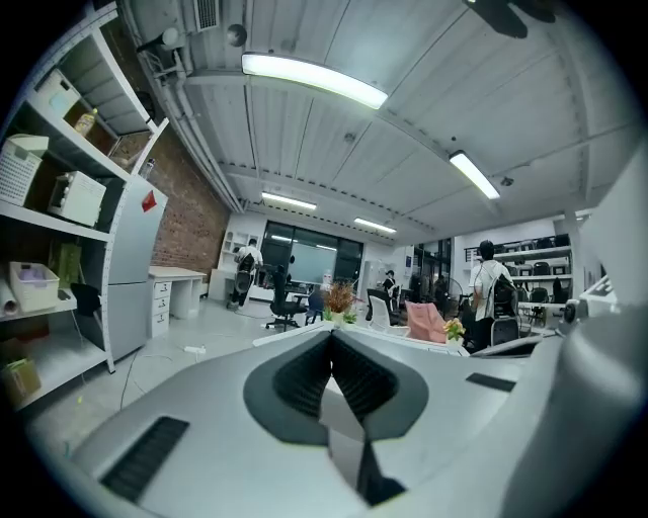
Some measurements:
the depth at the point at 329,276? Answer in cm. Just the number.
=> 460.4
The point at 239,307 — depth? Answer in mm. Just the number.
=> 3089
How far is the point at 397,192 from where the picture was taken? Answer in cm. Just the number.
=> 271.9
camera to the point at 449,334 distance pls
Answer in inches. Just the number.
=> 21.9
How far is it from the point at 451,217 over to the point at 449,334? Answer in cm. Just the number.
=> 357.8
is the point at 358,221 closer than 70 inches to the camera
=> no
